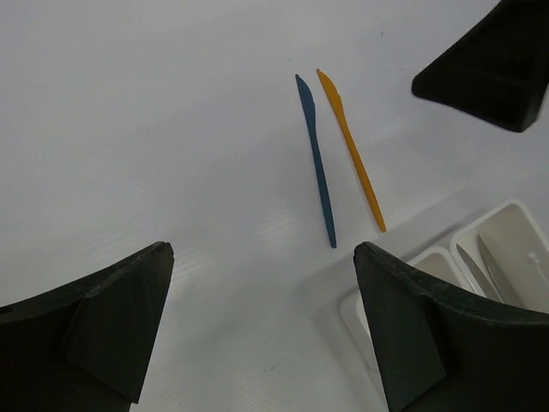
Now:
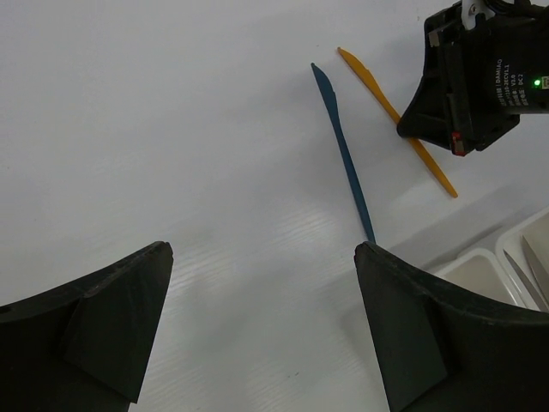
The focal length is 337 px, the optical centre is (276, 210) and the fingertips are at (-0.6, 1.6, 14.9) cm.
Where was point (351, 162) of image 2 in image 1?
[322, 171]
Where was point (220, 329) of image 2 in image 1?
[205, 327]
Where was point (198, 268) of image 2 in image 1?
[186, 268]
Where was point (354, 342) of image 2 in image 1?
[326, 338]
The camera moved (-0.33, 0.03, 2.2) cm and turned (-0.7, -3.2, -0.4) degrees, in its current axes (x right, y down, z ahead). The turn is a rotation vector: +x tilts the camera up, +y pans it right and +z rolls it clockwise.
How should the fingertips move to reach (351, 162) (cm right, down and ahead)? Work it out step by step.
Same point in image 1: (322, 171)
Lens distortion: small
With the camera's turn undone = (322, 171) rotated by (0.7, 3.2, 0.4) degrees = (342, 167)
Disparity in x = 342 - 351 = -9 px, too small to triangulate
Estimated depth ≈ 31.4 cm
Right of the camera = (x - centre x) * depth / focal length = (351 - 276) * 31.4 / 337 = 7.0 cm
Down from the camera = (y - centre y) * depth / focal length = (162 - 210) * 31.4 / 337 = -4.5 cm
Offset = (right, down, depth) - fingertips = (7.0, -4.5, 31.4) - (-0.6, 1.6, 14.9) = (7.6, -6.1, 16.5) cm
Between the fingers? no
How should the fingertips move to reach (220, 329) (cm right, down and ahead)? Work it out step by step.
Same point in image 1: (205, 327)
Lens distortion: small
With the camera's turn undone = (205, 327) rotated by (0.7, 3.2, 0.4) degrees = (224, 321)
Disparity in y = 321 - 329 = -8 px, too small to triangulate
Estimated depth ≈ 26.4 cm
Right of the camera = (x - centre x) * depth / focal length = (220 - 276) * 26.4 / 337 = -4.4 cm
Down from the camera = (y - centre y) * depth / focal length = (329 - 210) * 26.4 / 337 = 9.3 cm
Offset = (right, down, depth) - fingertips = (-4.4, 9.3, 26.4) - (-0.6, 1.6, 14.9) = (-3.8, 7.7, 11.5) cm
Between the fingers? no
